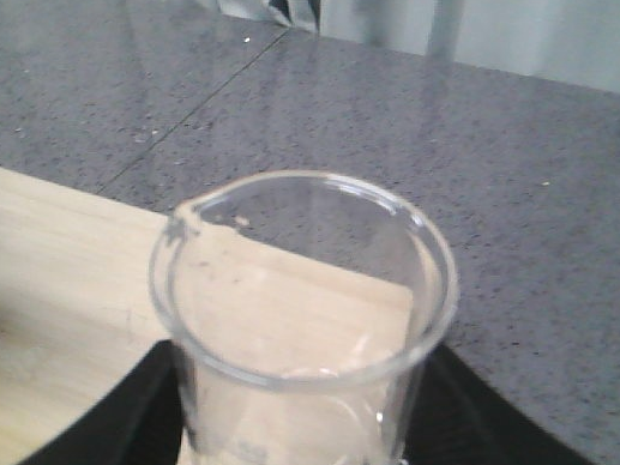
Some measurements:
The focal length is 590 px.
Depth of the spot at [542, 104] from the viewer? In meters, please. About 0.487 m
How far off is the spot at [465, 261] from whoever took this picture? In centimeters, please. About 33.1 cm
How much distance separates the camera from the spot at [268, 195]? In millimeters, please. About 109 mm
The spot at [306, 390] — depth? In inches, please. About 3.6 in
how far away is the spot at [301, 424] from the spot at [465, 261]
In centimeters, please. About 23.8 cm
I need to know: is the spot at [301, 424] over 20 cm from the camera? Nope
